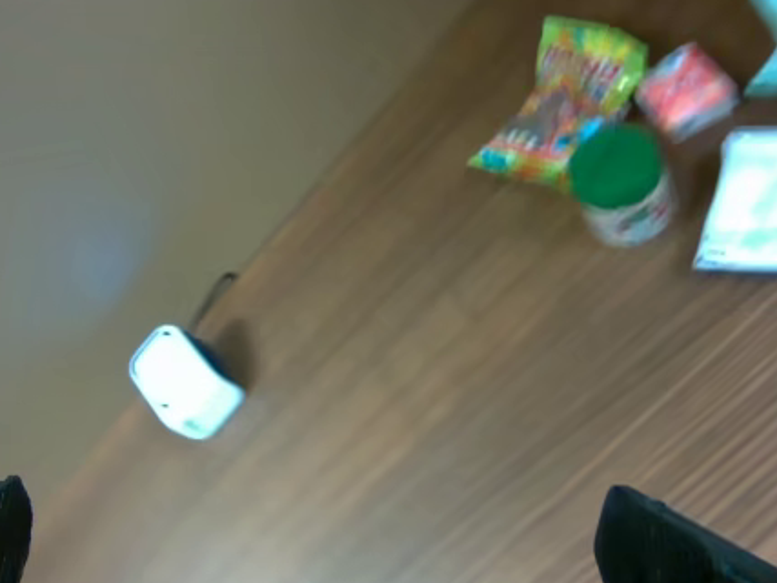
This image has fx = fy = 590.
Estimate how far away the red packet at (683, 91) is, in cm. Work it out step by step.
Physical size ≈ 7.1 cm
Edges: (656, 65), (712, 120)
Apparent size = √((712 - 656)² + (120 - 65)²) = 78 px
Depth = focal length × physical size / apparent size = 590 × 7.1 / 78 = 53.7 cm
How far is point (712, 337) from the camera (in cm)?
44.5
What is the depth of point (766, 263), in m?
0.423
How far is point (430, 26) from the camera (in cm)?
75.0
